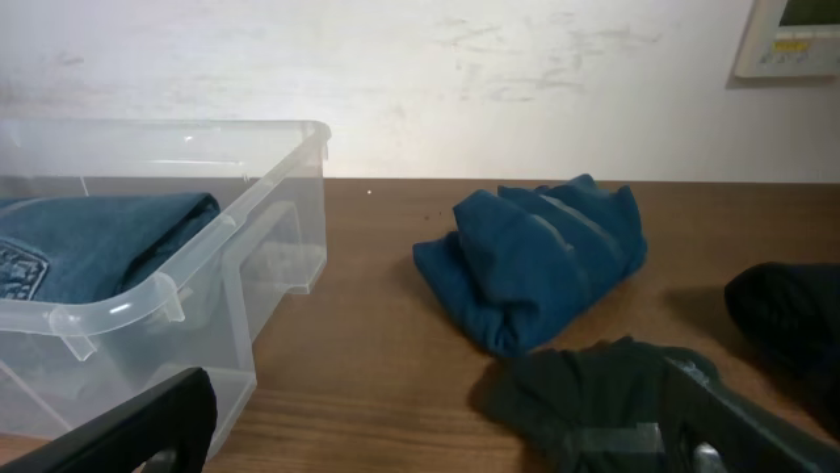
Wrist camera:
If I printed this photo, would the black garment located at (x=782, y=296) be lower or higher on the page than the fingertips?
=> higher
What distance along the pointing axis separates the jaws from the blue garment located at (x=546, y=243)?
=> 20.4 cm
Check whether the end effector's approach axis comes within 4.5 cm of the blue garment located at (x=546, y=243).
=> no
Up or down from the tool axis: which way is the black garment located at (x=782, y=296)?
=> down
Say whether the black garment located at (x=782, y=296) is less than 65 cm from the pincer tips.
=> yes
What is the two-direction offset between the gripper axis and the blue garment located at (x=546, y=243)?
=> 9.2 cm to the right; 6.1 cm down
